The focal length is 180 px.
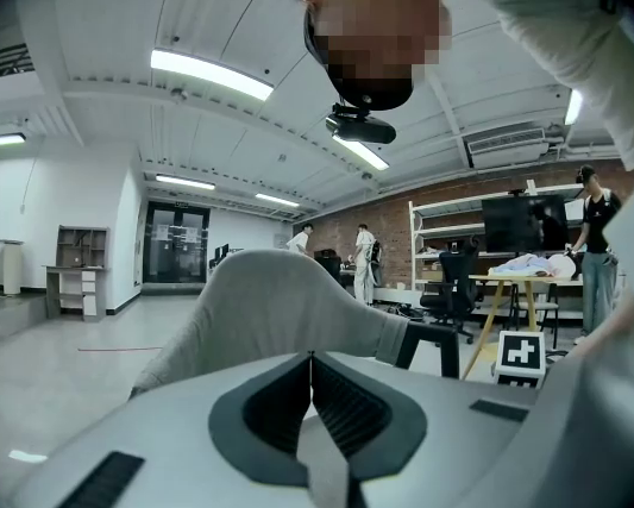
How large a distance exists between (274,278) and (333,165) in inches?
127.58

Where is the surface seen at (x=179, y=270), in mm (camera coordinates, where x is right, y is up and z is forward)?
(-3517, -397, 3829)

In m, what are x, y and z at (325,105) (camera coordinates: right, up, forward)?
(0.132, 1.976, 2.002)

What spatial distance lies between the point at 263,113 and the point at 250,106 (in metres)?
0.214

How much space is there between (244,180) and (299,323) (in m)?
4.449

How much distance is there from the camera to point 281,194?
15.381 feet

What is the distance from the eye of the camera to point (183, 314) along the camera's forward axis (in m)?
2.374

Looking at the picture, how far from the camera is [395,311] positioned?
2.870 metres

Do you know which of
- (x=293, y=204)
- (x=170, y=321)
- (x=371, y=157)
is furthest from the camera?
(x=293, y=204)

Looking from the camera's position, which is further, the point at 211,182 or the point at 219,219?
the point at 219,219

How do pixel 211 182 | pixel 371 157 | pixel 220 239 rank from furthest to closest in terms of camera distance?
pixel 220 239 → pixel 211 182 → pixel 371 157

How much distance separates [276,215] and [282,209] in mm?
296

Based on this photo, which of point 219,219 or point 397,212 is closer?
point 397,212

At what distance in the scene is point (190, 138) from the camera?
2.321 metres

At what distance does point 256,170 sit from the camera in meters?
3.624

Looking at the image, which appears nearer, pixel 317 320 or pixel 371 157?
pixel 317 320

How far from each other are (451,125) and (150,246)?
20.932 ft

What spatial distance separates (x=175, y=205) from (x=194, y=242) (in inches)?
44.05

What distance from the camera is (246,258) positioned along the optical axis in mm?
371

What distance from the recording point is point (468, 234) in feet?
8.882

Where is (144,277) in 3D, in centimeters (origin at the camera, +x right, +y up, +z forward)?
(-428.4, -54.9, 332.3)

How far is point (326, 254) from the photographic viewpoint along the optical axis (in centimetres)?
349.4

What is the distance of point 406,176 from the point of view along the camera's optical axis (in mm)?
3692
